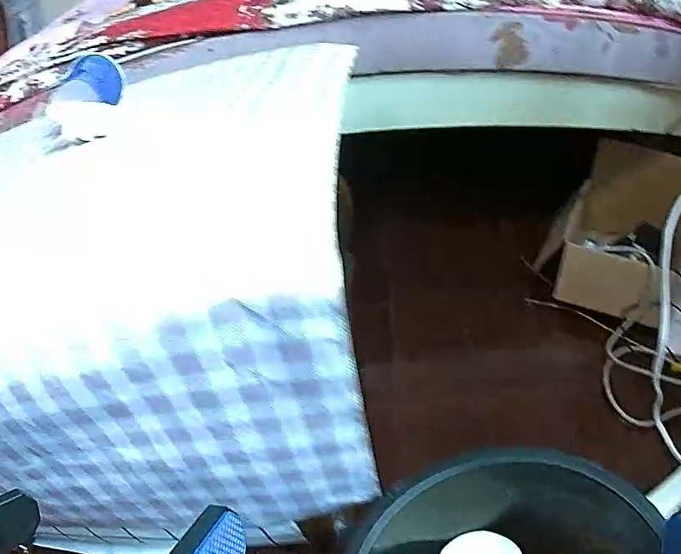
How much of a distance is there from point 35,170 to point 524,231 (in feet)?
2.848

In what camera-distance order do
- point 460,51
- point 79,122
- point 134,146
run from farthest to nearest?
point 460,51
point 79,122
point 134,146

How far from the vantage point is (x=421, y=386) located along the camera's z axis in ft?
2.355

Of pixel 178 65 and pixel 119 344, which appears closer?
pixel 119 344

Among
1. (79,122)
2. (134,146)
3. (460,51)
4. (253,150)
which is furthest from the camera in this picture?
(460,51)

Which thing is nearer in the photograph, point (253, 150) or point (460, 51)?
point (253, 150)

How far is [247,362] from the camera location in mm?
252

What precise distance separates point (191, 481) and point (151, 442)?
50 millimetres

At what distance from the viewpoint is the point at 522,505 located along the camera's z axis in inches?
14.50

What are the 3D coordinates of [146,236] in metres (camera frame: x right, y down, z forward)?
(-0.108, -0.025, 0.268)

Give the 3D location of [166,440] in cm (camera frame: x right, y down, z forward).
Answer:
(-11.1, 9.5, 29.2)

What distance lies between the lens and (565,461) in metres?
0.327

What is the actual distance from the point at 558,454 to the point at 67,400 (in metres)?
0.337

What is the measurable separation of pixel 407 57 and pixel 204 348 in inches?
24.69

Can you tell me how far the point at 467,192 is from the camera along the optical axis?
112.6cm

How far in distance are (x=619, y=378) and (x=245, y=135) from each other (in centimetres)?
61.9

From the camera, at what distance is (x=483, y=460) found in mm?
343

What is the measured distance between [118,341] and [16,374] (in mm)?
81

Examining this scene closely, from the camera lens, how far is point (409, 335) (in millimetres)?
800

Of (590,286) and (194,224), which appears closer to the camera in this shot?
(194,224)

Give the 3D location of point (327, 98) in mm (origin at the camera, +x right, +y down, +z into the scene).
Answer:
(-19, -177, 485)

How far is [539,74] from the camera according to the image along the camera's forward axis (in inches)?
28.96

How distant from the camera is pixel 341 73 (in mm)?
584
